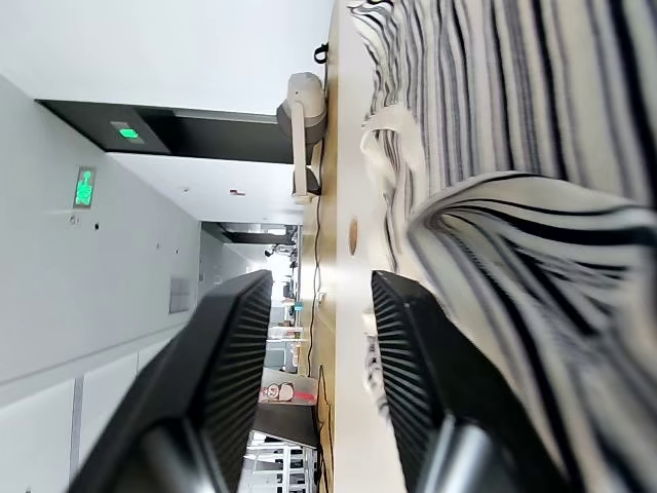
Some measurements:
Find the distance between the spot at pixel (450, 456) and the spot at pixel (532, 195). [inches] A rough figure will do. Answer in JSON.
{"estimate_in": 3}
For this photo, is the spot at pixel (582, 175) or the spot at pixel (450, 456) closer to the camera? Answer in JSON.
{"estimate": "spot at pixel (450, 456)"}
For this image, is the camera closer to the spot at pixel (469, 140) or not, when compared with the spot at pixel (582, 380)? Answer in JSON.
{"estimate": false}
